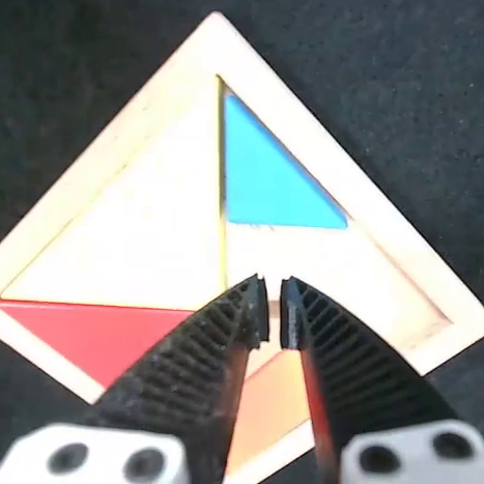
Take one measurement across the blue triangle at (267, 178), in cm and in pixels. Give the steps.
Real size ≈ 2.5 cm
Edges: (228, 214), (291, 157)
Apparent size = √((291 − 228)² + (214 − 157)²) = 85 px
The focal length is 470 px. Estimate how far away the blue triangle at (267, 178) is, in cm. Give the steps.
Distance from the camera = focal length × real size ÷ apparent size = 470 × 2.5 ÷ 85 = 13.8 cm
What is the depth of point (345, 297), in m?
0.154
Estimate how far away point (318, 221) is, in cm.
14.0
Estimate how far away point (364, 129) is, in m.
0.134
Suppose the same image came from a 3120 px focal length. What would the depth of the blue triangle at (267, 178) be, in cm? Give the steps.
Distance from the camera = focal length × real size ÷ apparent size = 3120 × 2.5 ÷ 85 = 91.8 cm
